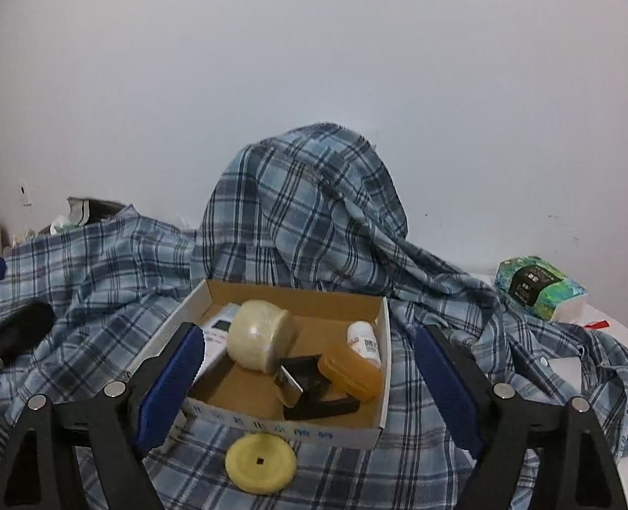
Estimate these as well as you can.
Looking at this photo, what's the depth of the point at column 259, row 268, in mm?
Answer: Approximately 385 mm.
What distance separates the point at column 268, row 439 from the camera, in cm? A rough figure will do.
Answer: Approximately 22 cm.
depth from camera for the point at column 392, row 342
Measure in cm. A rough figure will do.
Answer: Approximately 34 cm.
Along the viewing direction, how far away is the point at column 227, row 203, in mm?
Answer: Approximately 354 mm.
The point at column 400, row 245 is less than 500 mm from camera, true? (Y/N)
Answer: Y.
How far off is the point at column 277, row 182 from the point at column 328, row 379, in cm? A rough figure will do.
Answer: Approximately 22 cm.
